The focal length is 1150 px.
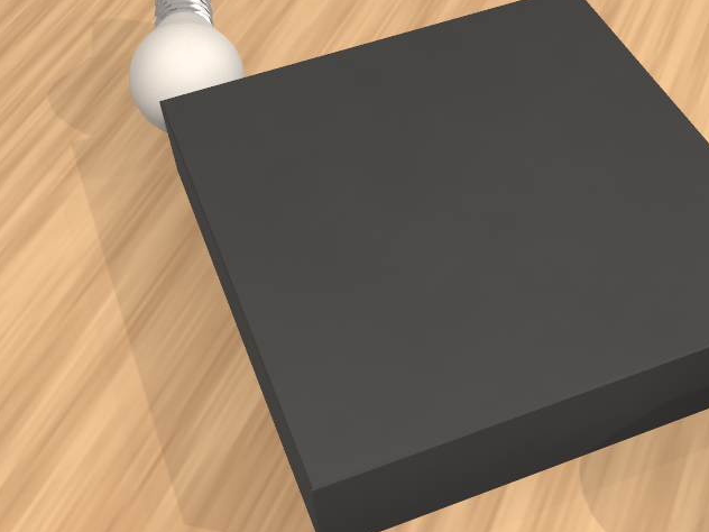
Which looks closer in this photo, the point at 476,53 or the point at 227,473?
the point at 227,473

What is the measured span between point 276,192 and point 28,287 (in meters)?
0.109

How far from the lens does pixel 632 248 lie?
15.36 inches

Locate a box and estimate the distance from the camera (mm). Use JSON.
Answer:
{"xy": [482, 257], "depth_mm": 393}

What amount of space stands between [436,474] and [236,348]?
0.103 m

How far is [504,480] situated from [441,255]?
79mm

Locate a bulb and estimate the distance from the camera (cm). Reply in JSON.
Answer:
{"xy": [181, 55], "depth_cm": 46.9}

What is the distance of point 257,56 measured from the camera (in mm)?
539

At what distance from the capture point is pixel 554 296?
379 millimetres

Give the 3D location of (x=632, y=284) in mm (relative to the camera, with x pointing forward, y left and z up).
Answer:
(380, -92, -6)

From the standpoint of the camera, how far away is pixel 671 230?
39.4cm

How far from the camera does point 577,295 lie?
37.8cm

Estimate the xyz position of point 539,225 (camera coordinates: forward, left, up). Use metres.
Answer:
(0.401, -0.065, 0.014)

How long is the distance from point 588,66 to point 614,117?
0.103 feet

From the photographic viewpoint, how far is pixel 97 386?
1.374 ft

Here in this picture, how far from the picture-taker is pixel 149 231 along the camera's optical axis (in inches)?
18.44

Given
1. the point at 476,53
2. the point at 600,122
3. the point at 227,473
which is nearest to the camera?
the point at 227,473

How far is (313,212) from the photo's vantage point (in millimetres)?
413
